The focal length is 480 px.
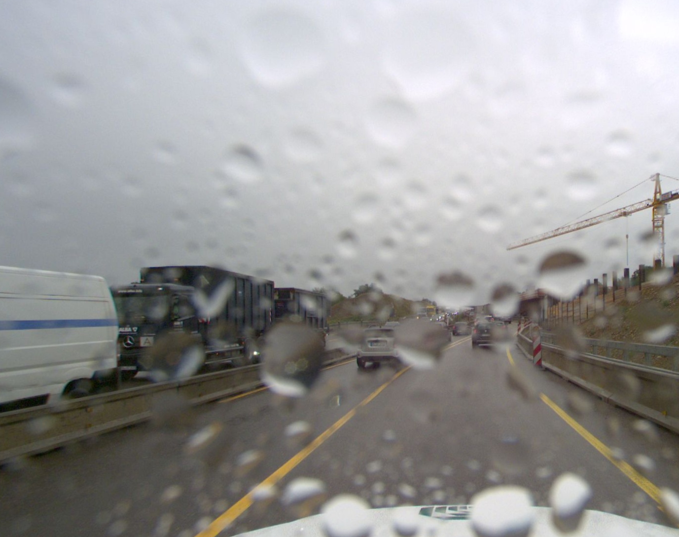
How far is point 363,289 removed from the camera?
17.6m

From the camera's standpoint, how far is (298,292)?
92.2ft

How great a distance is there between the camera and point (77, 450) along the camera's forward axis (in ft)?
24.1

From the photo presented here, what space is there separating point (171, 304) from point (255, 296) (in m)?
4.44

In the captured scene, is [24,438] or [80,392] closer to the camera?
[24,438]

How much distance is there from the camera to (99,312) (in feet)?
30.3

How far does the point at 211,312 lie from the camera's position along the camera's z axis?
739 inches

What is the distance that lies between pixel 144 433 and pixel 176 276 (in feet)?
38.2

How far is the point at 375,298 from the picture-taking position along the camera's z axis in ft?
57.4

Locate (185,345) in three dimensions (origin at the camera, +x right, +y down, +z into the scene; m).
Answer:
(-4.93, 2.68, 17.70)

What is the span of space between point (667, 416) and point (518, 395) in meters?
9.39

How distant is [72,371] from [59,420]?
4.49 ft

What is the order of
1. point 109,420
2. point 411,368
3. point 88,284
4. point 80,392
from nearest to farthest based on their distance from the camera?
point 109,420
point 80,392
point 88,284
point 411,368

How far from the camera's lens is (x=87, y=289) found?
9094 mm

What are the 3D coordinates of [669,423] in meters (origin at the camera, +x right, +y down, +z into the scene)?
(4.60, 2.11, 5.65)

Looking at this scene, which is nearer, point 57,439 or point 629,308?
point 57,439

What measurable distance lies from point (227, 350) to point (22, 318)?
12.1 meters

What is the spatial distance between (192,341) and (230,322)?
7.24 ft

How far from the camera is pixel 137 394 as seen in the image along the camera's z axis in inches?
343

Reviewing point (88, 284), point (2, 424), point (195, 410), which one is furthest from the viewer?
point (195, 410)

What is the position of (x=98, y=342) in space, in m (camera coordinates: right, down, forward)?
(-3.85, 1.29, 9.09)

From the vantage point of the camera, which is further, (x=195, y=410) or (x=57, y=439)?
(x=195, y=410)

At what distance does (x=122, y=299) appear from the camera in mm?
9860
